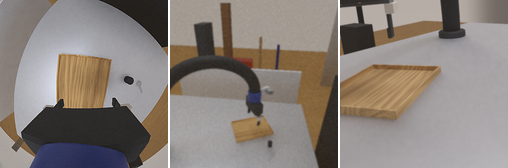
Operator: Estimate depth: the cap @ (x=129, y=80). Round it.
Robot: 0.20m
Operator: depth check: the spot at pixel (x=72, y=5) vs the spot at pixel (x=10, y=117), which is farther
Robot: the spot at pixel (x=10, y=117)
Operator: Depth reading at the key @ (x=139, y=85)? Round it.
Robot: 0.23m
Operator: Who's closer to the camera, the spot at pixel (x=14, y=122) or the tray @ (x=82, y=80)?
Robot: the tray @ (x=82, y=80)
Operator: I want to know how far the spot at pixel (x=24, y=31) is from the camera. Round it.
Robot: 0.32m
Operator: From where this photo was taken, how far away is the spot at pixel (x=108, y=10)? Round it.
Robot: 0.18m
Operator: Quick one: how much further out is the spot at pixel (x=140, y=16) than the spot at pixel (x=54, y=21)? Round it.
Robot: 0.04m
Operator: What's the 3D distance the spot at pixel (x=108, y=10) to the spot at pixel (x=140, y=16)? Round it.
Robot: 0.28m
